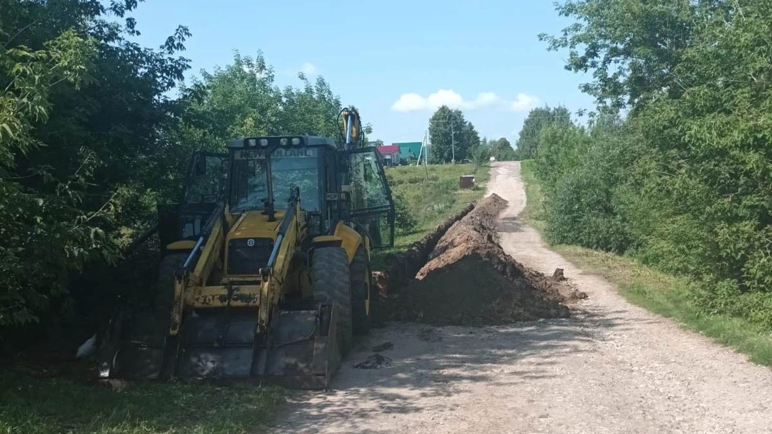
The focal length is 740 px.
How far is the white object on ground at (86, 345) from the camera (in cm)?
931.2
